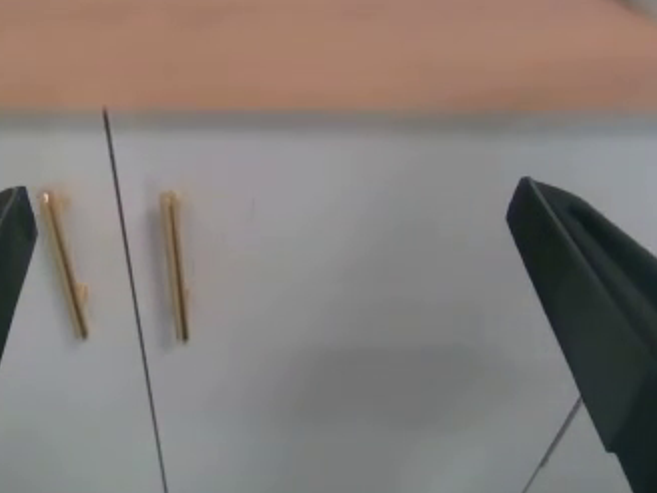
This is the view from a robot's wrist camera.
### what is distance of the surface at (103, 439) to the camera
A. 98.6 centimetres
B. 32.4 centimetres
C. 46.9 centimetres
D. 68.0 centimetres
D

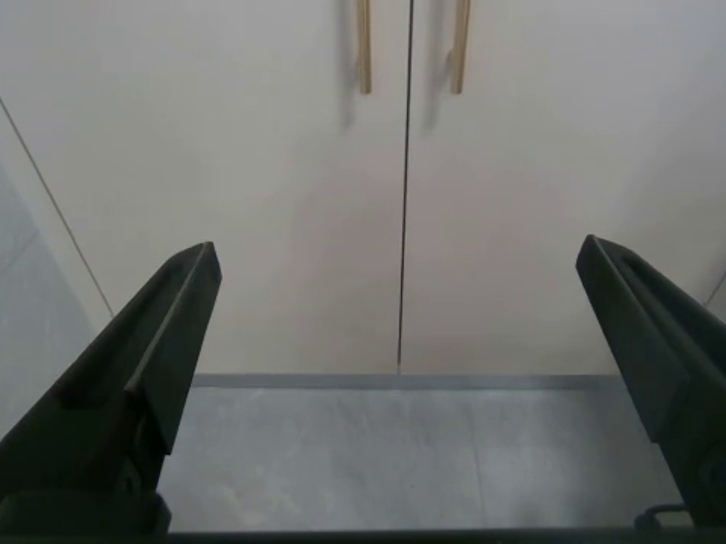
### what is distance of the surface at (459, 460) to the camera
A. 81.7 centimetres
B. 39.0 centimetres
A

